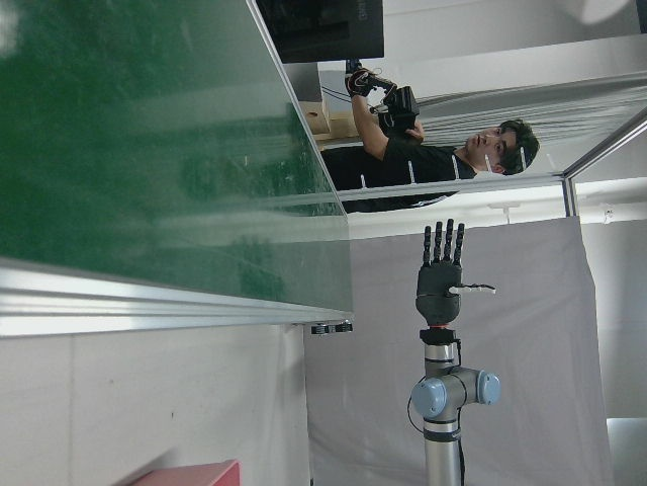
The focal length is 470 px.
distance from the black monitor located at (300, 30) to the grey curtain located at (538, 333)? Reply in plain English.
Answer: 1150 mm or so.
